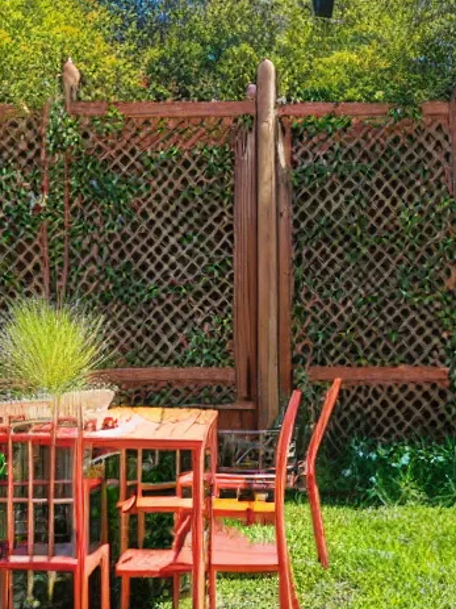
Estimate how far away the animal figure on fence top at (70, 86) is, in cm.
574.2
